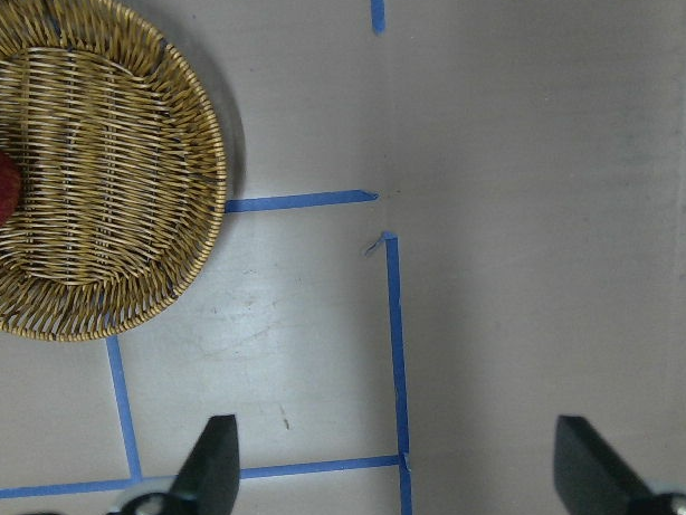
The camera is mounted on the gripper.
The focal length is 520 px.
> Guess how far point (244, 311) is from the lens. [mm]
about 426mm
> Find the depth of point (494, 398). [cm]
about 45.0cm
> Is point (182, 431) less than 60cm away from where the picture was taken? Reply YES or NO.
YES
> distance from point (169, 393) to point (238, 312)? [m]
about 0.094m
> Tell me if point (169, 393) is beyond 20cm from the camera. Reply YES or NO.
YES
